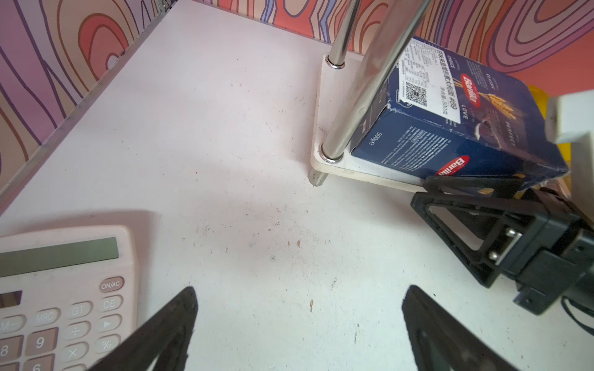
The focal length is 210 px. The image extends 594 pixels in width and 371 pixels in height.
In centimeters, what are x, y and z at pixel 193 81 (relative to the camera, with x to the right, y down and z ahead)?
(-16.6, -15.2, 33.0)

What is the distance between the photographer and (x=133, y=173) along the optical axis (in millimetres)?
251

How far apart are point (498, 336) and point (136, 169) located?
480mm

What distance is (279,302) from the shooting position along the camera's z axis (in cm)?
22.2

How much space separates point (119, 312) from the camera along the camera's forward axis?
0.177 meters

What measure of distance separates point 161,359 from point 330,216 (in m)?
0.220

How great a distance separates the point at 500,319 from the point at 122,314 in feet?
1.395

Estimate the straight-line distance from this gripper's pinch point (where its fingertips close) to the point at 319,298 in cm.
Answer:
15.5

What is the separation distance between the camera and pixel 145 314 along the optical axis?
197mm

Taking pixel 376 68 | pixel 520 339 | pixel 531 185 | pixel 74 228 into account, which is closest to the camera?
pixel 376 68

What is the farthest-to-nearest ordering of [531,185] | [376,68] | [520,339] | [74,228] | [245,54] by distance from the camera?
[245,54], [520,339], [531,185], [74,228], [376,68]

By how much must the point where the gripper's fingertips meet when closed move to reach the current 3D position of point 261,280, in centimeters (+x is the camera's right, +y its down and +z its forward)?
(-4.0, 5.0, 13.3)

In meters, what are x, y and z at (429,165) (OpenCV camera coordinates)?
(0.149, -0.018, 0.235)

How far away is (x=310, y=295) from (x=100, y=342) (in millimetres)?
185

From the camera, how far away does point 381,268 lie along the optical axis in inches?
10.20

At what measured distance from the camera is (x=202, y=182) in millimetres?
263

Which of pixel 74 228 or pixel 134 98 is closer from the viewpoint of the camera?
pixel 74 228

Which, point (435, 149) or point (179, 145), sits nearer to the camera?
point (435, 149)

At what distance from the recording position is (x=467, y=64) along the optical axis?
0.258 m

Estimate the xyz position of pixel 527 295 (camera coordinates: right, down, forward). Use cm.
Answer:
(16.9, 7.8, 15.2)

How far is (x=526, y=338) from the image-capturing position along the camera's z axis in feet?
0.864

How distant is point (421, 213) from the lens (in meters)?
0.209

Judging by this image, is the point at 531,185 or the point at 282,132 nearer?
the point at 531,185

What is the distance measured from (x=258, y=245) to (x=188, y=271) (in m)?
0.076

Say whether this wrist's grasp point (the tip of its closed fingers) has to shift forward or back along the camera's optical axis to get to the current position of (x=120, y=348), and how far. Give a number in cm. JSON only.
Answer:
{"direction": "back", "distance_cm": 3.1}

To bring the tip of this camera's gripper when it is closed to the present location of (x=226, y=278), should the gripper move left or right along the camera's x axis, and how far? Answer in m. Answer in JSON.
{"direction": "left", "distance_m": 0.077}

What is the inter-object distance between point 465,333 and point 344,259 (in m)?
0.193
